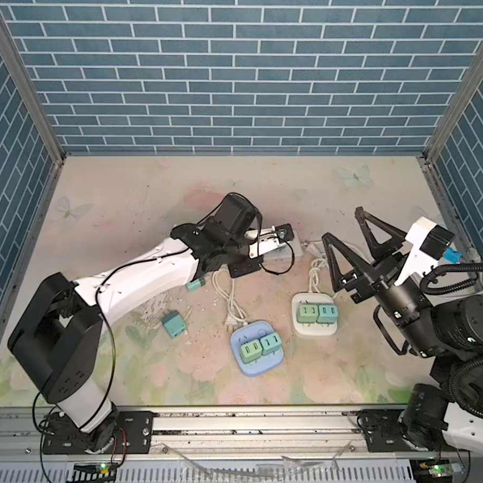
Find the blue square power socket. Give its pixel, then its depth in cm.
(270, 363), 81.3 cm
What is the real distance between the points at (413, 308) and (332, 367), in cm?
38.8
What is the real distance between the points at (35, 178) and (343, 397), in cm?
98.9
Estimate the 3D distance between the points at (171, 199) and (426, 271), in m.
0.741
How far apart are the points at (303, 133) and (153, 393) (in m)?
0.818
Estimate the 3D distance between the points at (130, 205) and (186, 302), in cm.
33.9
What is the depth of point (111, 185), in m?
1.162
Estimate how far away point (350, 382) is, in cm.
81.8
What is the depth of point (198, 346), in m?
0.861
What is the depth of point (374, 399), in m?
0.795
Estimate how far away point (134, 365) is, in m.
0.839
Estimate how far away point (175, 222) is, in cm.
107.3
